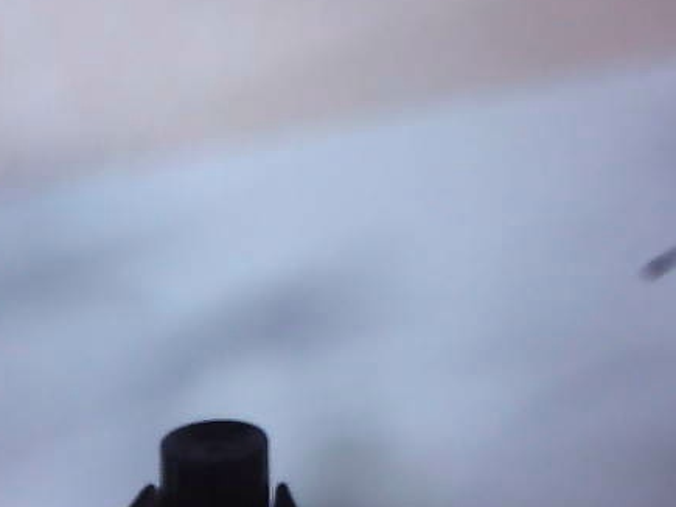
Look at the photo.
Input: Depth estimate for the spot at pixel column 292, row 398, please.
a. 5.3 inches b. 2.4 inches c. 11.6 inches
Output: a
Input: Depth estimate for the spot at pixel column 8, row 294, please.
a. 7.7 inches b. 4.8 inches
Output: b
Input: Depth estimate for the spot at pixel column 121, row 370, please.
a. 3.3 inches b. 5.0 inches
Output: b
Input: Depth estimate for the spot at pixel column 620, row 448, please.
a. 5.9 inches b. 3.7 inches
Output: a
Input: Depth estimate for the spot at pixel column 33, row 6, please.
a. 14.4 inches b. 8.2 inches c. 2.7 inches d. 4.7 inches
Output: d
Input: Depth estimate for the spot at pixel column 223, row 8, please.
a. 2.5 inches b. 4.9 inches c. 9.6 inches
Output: b
